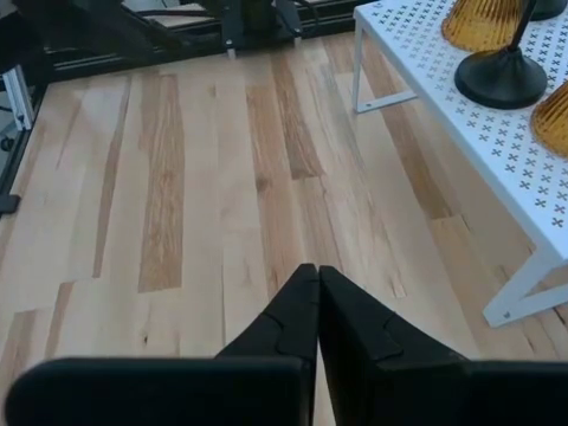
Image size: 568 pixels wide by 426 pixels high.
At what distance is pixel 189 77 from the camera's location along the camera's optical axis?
59.8cm

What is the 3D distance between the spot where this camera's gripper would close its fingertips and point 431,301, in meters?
0.288

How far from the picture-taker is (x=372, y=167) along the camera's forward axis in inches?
18.06

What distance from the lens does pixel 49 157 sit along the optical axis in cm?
52.5

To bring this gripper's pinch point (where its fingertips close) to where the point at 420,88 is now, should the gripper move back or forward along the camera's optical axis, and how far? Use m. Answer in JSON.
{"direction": "forward", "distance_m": 0.218}

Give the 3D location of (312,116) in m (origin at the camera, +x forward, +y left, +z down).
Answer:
(0.519, -0.039, -0.130)

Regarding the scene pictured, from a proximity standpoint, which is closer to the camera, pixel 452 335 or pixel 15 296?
pixel 452 335

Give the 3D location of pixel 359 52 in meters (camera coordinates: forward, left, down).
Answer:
(0.460, -0.090, -0.192)

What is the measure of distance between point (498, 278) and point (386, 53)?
0.241 meters

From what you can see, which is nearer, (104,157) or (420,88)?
(420,88)

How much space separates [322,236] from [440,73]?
190 mm

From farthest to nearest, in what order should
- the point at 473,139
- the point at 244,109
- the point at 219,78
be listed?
the point at 219,78 → the point at 244,109 → the point at 473,139

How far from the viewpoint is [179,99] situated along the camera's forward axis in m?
0.568

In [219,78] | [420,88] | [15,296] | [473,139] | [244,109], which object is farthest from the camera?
[219,78]

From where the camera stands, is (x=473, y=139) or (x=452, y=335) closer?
(x=473, y=139)

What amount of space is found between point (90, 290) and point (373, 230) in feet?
1.002

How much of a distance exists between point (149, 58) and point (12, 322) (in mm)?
432

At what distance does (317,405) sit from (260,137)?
12.84 inches

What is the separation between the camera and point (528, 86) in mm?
294

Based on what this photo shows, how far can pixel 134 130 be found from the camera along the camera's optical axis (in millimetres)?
540

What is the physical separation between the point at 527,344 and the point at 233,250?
0.937 feet

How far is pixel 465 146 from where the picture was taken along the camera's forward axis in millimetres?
289

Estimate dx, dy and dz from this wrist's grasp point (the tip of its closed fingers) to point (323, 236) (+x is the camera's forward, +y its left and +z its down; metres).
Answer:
(0.301, -0.032, 0.005)

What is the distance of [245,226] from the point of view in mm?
427

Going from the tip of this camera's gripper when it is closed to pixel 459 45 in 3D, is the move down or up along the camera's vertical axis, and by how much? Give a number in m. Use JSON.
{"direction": "up", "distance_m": 0.170}

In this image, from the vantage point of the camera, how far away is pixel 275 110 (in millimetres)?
533

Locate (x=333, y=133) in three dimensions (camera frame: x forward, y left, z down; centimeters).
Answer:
(49.8, -6.3, -10.3)
